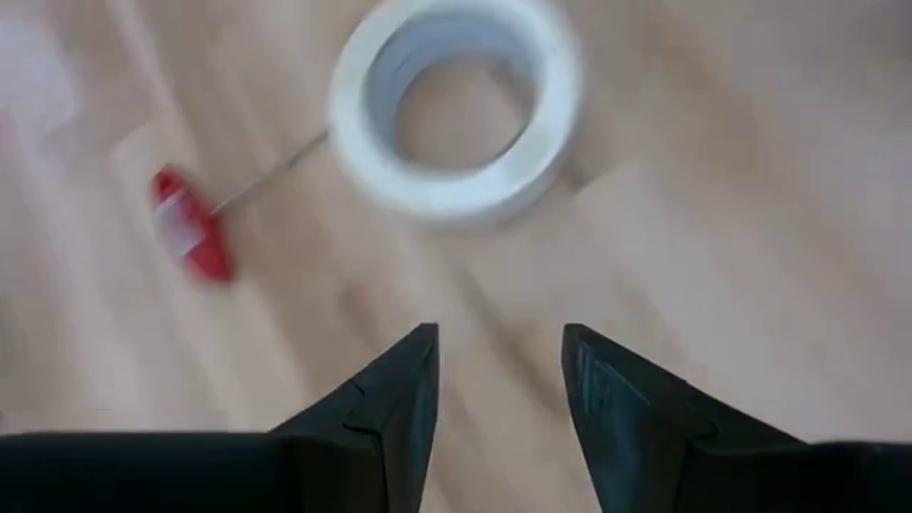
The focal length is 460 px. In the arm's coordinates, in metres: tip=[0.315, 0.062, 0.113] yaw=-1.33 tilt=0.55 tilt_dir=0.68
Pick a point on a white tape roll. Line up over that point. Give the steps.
White tape roll: at (416, 33)
Where the gripper would land: (541, 328)
Offset right in the picture ≈ -0.052 m
Offset up in the picture ≈ 0.139 m
Picture right, in the arm's axes = (cos(yaw), sin(yaw)) = (cos(-1.33), sin(-1.33)) = (0.238, -0.971)
Picture up, in the arm's axes = (-sin(yaw), cos(yaw)) = (0.971, 0.238)
Move = offset right × picture right + offset up × picture up = -0.052 × (0.238, -0.971) + 0.139 × (0.971, 0.238) = (0.123, 0.084) m
Goal = tip + move = (0.315, 0.062) + (0.123, 0.084) = (0.438, 0.146) m
Distance to move = √(0.123² + 0.084²) = 0.149 m
Already lined up (within 0.02 m)? 0.149 ≥ 0.02, so no
